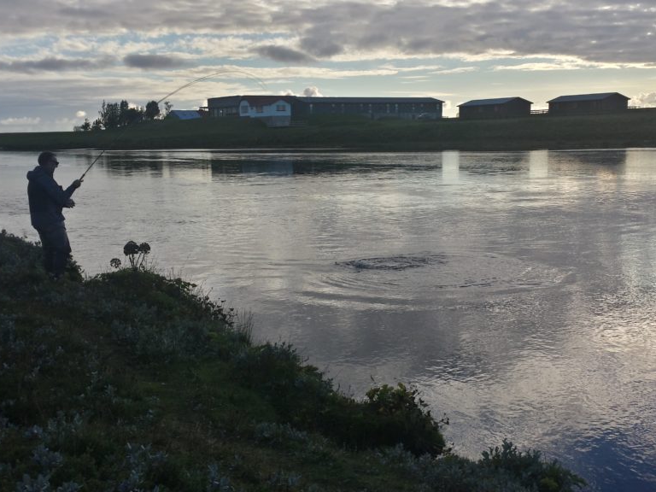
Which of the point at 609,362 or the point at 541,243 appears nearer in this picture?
the point at 609,362

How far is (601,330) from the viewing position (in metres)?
11.2

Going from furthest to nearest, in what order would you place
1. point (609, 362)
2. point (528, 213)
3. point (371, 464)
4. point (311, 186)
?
point (311, 186) → point (528, 213) → point (609, 362) → point (371, 464)

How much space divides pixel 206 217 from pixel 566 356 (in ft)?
53.7

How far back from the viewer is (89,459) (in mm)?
5581

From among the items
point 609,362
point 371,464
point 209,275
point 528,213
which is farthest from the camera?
point 528,213

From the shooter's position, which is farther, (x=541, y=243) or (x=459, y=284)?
(x=541, y=243)

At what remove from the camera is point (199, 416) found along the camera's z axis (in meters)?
7.52

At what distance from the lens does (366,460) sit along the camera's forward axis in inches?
276

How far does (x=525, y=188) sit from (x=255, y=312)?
22194 mm

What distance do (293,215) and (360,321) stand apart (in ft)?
41.3

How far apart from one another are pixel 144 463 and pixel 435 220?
17611mm

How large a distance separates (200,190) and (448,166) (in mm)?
19190

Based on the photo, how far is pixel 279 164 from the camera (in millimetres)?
52777

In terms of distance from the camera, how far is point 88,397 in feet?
23.6

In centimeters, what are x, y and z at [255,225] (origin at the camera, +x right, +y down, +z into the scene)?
(-222, -62, 2205)

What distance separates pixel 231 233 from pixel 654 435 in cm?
1470

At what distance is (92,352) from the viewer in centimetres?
838

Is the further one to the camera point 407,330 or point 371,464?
point 407,330

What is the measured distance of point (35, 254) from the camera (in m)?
14.9

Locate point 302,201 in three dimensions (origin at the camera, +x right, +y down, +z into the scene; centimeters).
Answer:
(-99, -178, 2826)

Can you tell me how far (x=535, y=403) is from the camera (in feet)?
28.1

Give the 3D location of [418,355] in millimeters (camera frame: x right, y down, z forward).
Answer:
(1304, 1586, 10271)
